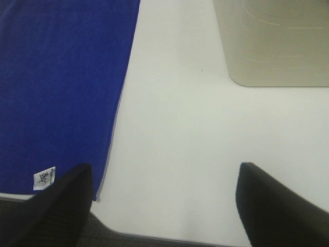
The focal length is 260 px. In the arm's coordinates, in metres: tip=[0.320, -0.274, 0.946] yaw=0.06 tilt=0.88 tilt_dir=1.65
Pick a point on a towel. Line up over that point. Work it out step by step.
Towel: pixel (62, 82)
Going straight down, the gripper lands at: (165, 231)
Error right in the picture: about -0.171 m
Error up in the picture: about 0.232 m
Picture right, in the arm's axes = (cos(yaw), sin(yaw)) = (cos(0.06), sin(0.06)) = (0.998, 0.060)
Picture up, in the arm's axes = (-sin(yaw), cos(yaw)) = (-0.060, 0.998)
Move = error right * picture right + error up * picture up = -0.171 * (0.998, 0.060) + 0.232 * (-0.060, 0.998) = (-0.185, 0.221) m
New position = tip + move = (0.320, -0.274) + (-0.185, 0.221) = (0.135, -0.053) m
Length of the move = sqrt((-0.185)^2 + 0.221^2) = 0.288 m
Lined up before the move (within 0.02 m)? 0.288 >= 0.02, so no
